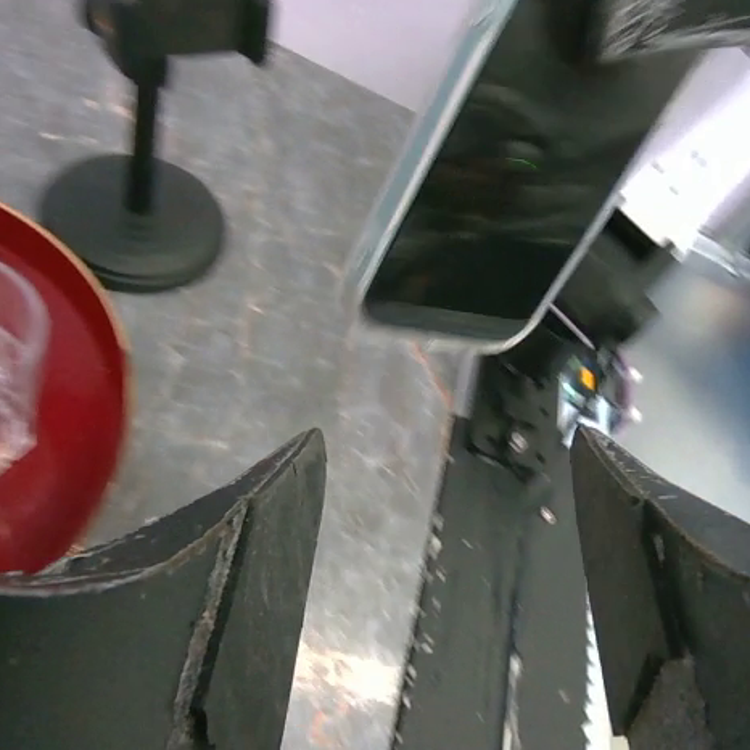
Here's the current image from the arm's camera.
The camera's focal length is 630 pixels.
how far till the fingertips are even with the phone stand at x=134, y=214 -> 0.250 m.
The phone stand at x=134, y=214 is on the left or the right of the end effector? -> Left.
